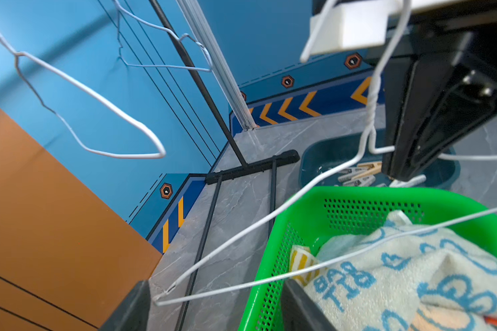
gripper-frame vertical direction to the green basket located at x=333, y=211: Down.
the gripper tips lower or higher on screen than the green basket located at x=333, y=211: Lower.
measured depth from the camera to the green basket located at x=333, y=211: 41 cm.
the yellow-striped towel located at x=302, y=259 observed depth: 36 cm.
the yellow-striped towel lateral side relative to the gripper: Right.
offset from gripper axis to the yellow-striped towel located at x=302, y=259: Right: 14 cm; down: 20 cm.
